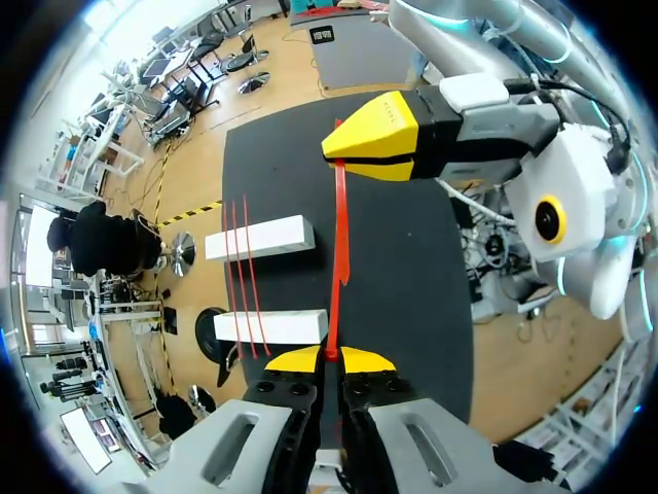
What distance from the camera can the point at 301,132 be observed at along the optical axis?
63.2cm

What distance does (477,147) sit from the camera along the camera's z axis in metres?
0.09

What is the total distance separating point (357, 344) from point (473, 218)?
3.518 ft

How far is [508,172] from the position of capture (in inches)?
4.24

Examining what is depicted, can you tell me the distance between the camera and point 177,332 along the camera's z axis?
1.48 meters

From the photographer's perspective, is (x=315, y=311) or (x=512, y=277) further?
(x=512, y=277)

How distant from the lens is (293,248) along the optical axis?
21.19 inches

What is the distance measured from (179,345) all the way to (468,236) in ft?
7.90

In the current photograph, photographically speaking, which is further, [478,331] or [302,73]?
[302,73]

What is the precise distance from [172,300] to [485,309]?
242.3 centimetres

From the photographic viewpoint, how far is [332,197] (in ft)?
1.94

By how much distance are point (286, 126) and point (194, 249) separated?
137.6cm

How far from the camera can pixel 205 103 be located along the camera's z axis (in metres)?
1.73

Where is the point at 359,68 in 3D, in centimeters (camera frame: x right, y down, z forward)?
(20.7, -151.8, 128.4)

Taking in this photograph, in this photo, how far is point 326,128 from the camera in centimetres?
62.1

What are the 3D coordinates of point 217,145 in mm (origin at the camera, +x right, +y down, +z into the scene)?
(-1076, -1007, 1622)

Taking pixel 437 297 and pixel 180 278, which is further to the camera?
pixel 180 278

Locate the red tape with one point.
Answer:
[337, 247]
